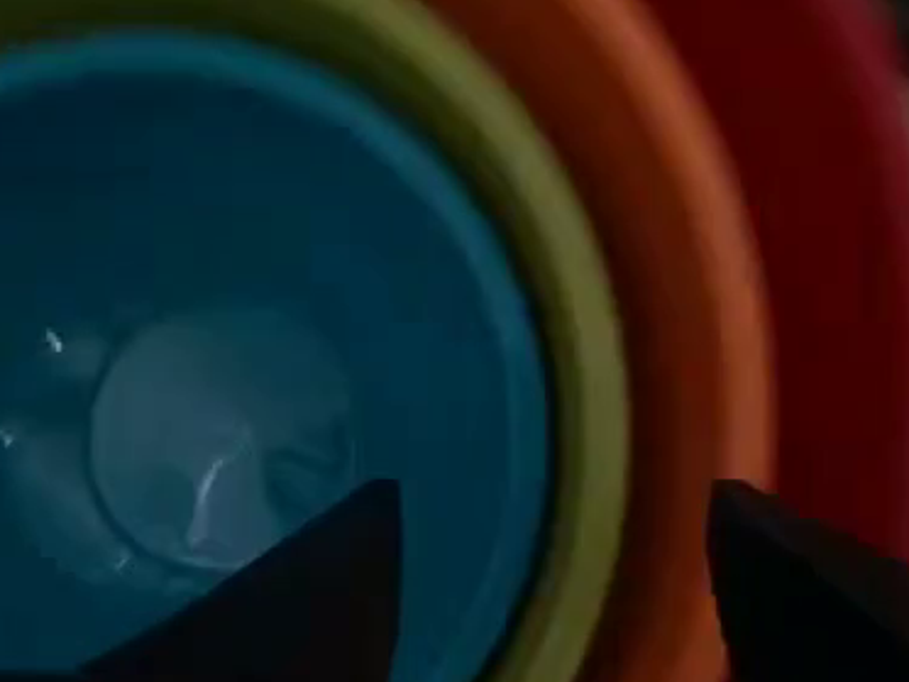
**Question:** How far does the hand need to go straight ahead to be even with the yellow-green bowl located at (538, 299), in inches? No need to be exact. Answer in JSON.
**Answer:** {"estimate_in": 2}

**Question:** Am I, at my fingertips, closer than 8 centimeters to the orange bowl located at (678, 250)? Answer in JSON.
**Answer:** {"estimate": true}

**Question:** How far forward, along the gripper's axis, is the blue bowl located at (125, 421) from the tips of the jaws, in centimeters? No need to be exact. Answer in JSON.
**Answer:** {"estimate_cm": 8}

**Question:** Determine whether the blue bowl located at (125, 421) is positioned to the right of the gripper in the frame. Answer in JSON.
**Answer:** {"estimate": false}

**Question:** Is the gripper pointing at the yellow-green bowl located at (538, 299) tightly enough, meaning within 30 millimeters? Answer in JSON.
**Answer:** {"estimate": true}

